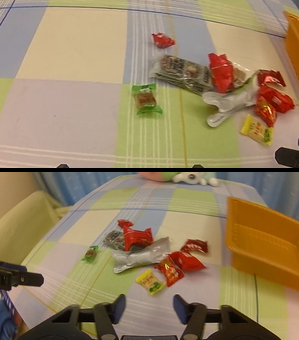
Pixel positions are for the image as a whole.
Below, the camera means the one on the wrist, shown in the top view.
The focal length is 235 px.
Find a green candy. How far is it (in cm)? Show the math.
Pixel: (146, 99)
Edges: (143, 84), (149, 112)
Span in pixels = √((149 − 143)² + (112 − 84)²) = 29 px
Real span ≈ 3.6 cm
Distance = focal length × real span ÷ span in pixels = 235 × 3.6 ÷ 29 = 29.2 cm
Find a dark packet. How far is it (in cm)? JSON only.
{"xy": [181, 70], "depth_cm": 29.7}
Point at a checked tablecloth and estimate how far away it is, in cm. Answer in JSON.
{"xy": [74, 54], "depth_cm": 32.2}
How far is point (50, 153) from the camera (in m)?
0.242
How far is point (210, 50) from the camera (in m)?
0.358
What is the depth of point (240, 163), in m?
0.256
